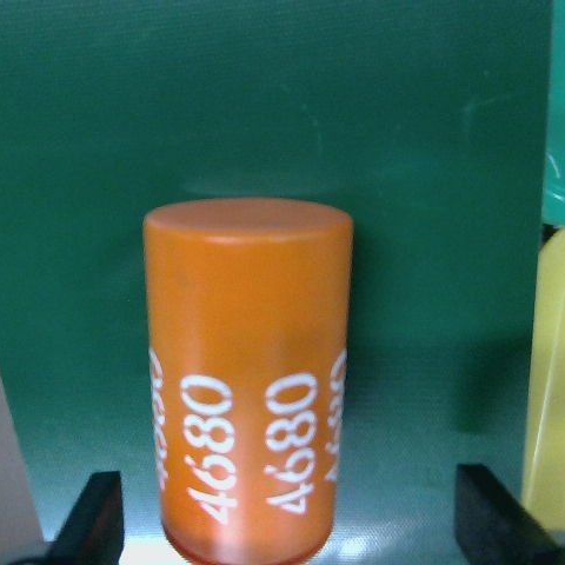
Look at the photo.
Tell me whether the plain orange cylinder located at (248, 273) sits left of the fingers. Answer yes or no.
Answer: yes
